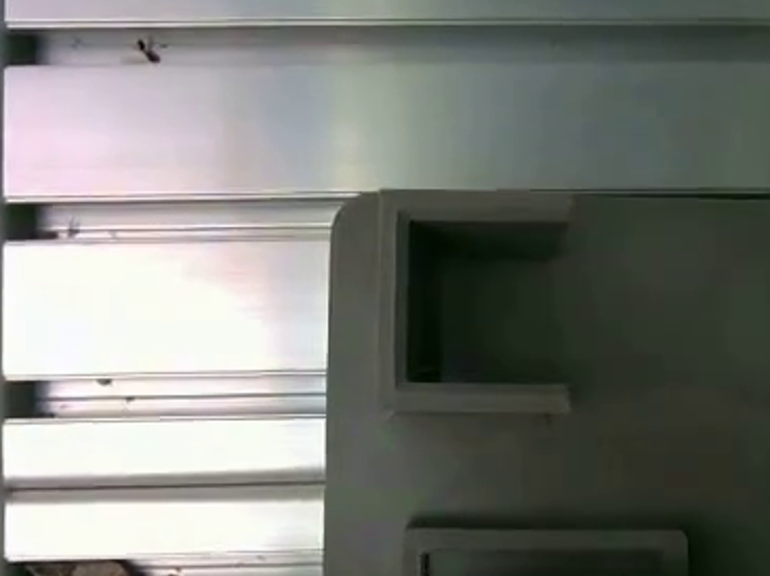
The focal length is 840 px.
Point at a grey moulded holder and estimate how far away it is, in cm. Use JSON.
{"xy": [470, 343], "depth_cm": 18.2}
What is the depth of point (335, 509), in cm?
17.9
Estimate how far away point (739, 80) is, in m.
0.191
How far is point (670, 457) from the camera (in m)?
0.182
